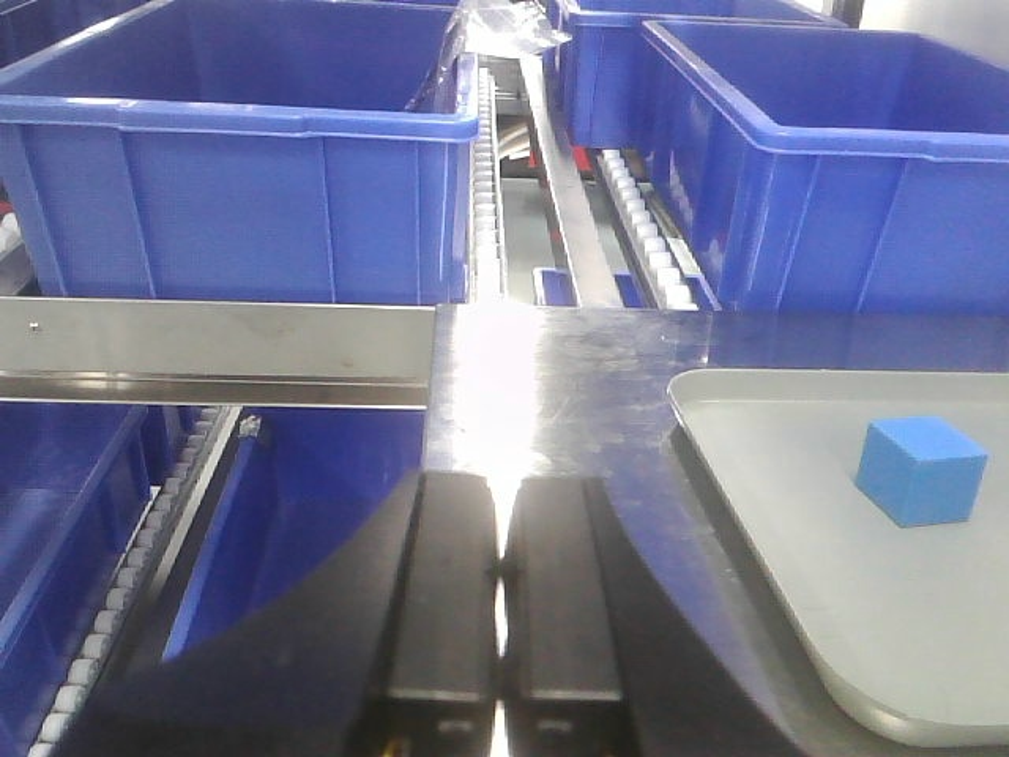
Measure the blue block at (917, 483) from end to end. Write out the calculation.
Actual size ≈ 5.1 cm
Edges: (907, 525), (933, 418)
Size in the image = sqrt((933 - 907)^2 + (525 - 418)^2) = 110 px
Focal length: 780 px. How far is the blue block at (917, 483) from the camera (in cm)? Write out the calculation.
Depth = focal length * actual size / size in the image = 780 * 5.1 / 110 = 36.2 cm
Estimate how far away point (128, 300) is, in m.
0.591
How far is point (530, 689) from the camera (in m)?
0.074
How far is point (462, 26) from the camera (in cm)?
63.4
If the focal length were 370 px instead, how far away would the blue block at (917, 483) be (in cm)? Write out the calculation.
Depth = focal length * actual size / size in the image = 370 * 5.1 / 110 = 17.2 cm
